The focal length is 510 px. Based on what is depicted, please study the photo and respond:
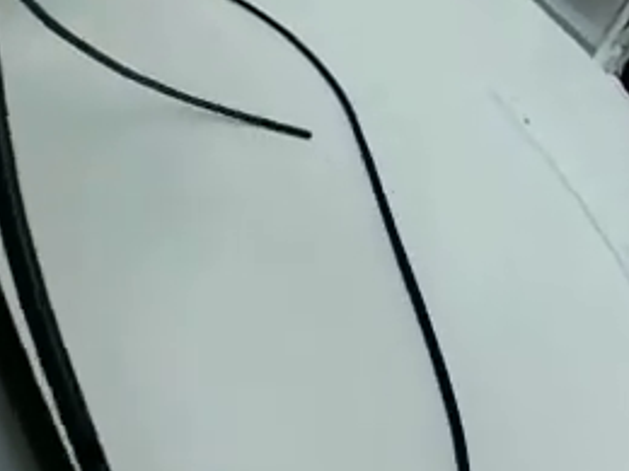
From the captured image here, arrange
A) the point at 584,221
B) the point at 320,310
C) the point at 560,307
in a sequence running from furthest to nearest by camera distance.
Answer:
the point at 584,221 → the point at 560,307 → the point at 320,310

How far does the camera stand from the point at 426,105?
0.513 m

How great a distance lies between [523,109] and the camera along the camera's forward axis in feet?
2.027

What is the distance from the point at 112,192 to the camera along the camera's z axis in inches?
11.92

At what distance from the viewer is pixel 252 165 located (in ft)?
1.189

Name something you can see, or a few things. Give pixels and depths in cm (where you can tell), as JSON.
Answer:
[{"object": "white table", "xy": [547, 320], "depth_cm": 40.5}, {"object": "cable", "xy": [3, 175]}]

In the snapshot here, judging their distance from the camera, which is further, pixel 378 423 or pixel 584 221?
pixel 584 221

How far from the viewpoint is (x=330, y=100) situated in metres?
0.448

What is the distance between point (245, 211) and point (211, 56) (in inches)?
6.80

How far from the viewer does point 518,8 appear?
94.5 centimetres

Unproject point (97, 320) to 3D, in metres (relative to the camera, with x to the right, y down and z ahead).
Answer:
(-0.115, 0.045, 0.252)

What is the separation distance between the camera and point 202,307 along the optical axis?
282 millimetres

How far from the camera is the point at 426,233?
396mm

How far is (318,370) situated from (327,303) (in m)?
0.047

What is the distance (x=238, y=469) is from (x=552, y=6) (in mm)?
2522

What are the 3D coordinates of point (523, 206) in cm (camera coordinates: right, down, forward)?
(21.3, -3.1, 48.2)

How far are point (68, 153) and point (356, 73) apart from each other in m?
0.298

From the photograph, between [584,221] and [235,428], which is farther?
[584,221]
